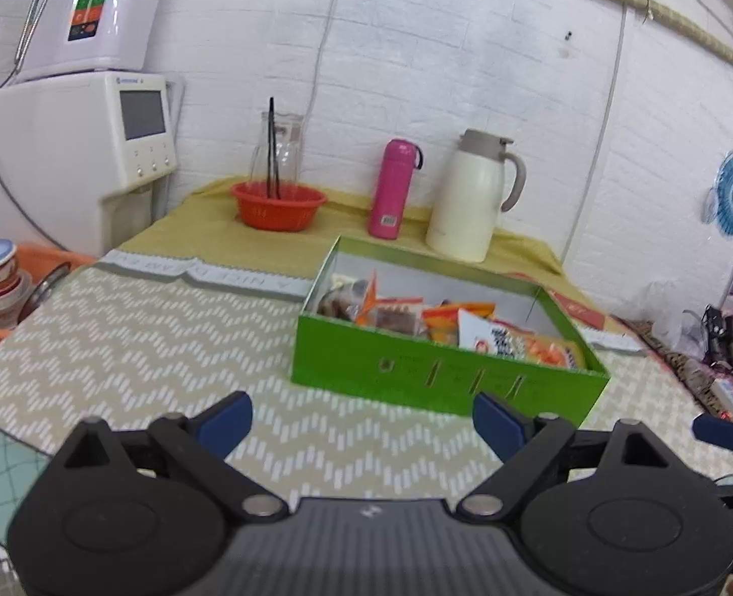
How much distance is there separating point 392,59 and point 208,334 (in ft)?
2.108

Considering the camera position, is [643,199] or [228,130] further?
[643,199]

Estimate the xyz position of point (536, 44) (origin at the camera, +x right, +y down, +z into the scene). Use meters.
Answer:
(0.370, -0.564, 0.629)

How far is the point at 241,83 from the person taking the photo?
0.662 m

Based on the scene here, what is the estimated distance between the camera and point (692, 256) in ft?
2.799

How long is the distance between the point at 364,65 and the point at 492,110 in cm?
28.6

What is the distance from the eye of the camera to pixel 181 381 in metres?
0.275

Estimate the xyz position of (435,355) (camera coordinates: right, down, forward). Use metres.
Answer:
(0.052, 0.044, 0.280)

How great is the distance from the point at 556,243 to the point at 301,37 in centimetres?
75.4

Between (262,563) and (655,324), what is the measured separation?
1.143 meters

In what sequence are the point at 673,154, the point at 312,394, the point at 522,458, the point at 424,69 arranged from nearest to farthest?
1. the point at 522,458
2. the point at 312,394
3. the point at 424,69
4. the point at 673,154

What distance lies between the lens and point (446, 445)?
27.4 cm

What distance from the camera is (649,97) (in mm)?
656

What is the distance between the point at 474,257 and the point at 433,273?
0.294 meters

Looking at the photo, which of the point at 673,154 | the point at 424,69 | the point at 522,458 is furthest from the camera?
the point at 673,154

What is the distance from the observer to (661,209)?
2.596 ft

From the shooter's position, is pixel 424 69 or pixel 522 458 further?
pixel 424 69

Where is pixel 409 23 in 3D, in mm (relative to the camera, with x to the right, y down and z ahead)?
(83, -564, 619)

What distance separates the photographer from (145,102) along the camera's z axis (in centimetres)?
55.5

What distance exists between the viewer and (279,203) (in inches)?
23.41

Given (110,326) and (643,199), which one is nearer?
(110,326)

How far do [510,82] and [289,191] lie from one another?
1.729 ft

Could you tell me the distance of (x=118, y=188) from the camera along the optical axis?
52.0 cm
